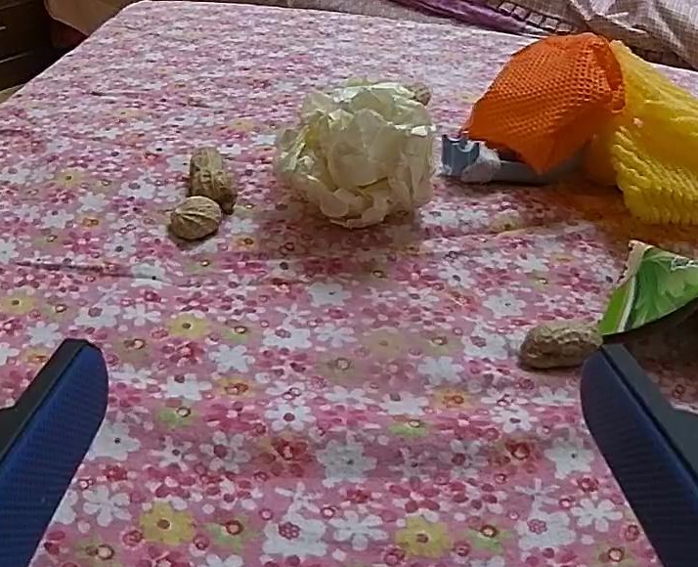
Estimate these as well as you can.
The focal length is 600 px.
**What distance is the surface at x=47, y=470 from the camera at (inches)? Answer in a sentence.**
The surface at x=47, y=470 lies at roughly 3.4 in from the camera.

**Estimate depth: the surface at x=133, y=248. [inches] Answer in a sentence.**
Relative to the camera, the surface at x=133, y=248 sits at a depth of 8.2 in.

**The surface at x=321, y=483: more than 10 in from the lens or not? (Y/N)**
N

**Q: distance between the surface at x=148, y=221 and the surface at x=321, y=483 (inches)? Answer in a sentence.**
The Euclidean distance from the surface at x=148, y=221 to the surface at x=321, y=483 measures 4.9 in.

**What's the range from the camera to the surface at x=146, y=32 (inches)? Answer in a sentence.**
The camera sees the surface at x=146, y=32 at a depth of 15.2 in.

